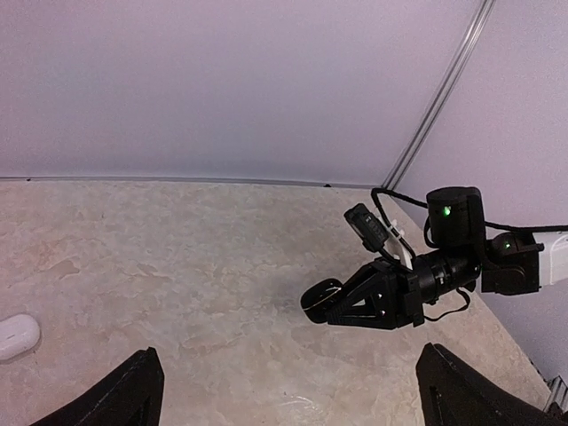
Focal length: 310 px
Input: Is point (450, 60) or is point (361, 366) the farther one from the camera?
1. point (361, 366)
2. point (450, 60)
Output: 2. point (450, 60)
Input: What's the depth to point (476, 241)?
1. 147 mm
2. 323 mm
Output: 2. 323 mm
Input: In three-dimensional space, how far apart are point (533, 323) and point (450, 60)?
1. 1307 mm
2. 2421 mm
3. 706 mm
Output: 3. 706 mm
Input: Quick one: depth of point (533, 323)?
1. 552 mm
2. 173 mm
3. 309 mm
4. 986 mm
Output: 1. 552 mm
